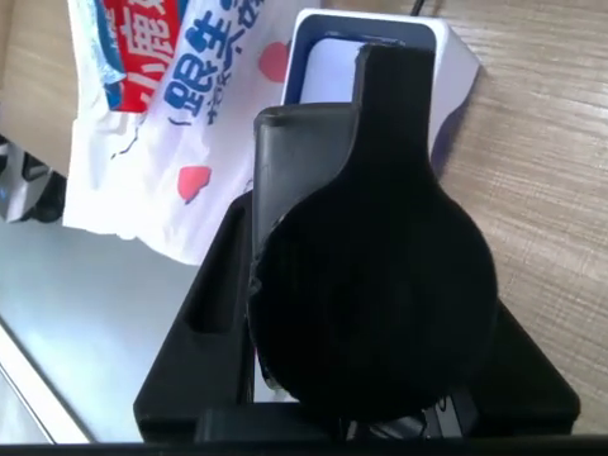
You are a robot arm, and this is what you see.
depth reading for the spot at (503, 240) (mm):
238
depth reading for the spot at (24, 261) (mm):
2065
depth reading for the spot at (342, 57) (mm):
222
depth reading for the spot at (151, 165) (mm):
257
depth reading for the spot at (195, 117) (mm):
245
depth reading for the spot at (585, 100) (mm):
219
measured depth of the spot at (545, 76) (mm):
229
